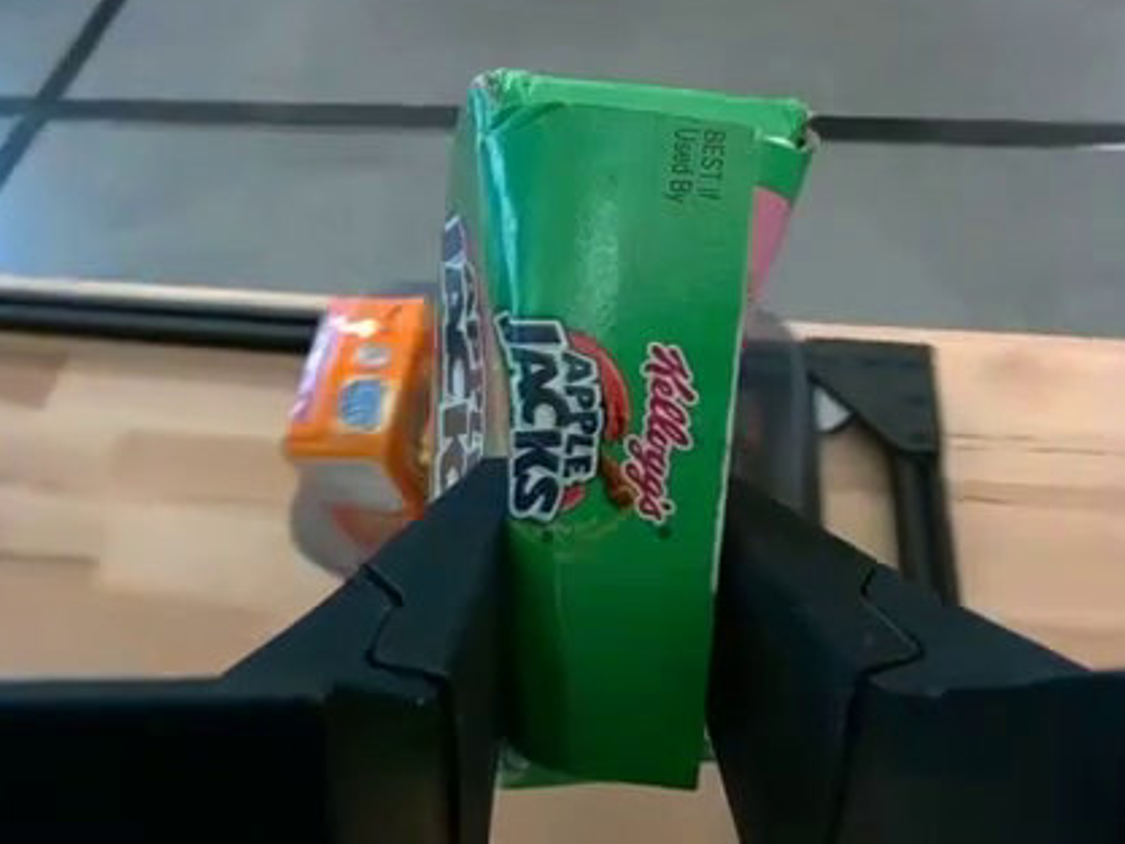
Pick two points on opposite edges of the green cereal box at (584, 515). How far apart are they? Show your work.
Real span ~ 6.7 cm
Opposite edges: (552, 770), (638, 87)
Span in pixels = sqrt((638 - 552)**2 + (770 - 87)**2) = 688 px
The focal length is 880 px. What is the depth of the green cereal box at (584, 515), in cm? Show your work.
Depth = focal length * real span / span in pixels = 880 * 6.7 / 688 = 8.6 cm
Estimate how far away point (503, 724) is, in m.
0.088
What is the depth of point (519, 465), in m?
0.082
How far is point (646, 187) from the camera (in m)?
0.083
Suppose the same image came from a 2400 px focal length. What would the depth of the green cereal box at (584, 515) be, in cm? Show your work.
Depth = focal length * real span / span in pixels = 2400 * 6.7 / 688 = 23.4 cm
